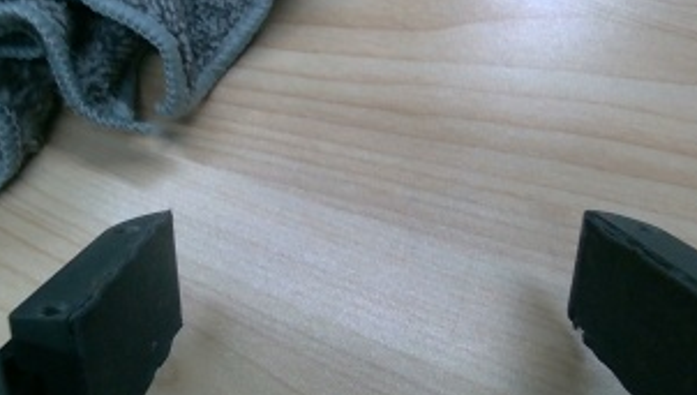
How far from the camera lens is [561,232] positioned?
0.386 feet

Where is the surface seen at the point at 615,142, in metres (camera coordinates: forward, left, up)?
(0.130, -0.068, 0.014)

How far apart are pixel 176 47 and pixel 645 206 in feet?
0.382

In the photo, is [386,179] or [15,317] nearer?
[15,317]

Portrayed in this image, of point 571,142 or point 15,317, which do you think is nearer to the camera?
point 15,317

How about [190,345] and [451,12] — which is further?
[451,12]

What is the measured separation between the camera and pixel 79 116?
5.28 inches

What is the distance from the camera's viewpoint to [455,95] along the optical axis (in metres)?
0.138

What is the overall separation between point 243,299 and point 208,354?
0.045 ft

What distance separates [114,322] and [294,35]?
106 millimetres

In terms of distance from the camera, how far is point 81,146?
13.0 centimetres

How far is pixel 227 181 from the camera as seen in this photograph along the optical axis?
0.124m

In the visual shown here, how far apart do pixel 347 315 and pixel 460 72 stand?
7.6cm

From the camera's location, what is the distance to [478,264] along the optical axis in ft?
0.373

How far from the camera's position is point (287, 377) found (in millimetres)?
102

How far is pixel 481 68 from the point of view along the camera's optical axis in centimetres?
14.2

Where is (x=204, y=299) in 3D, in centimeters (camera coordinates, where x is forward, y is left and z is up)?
(11.0, 3.2, -2.2)

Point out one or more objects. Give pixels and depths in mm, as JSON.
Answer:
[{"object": "cloth", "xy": [19, 35], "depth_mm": 121}]
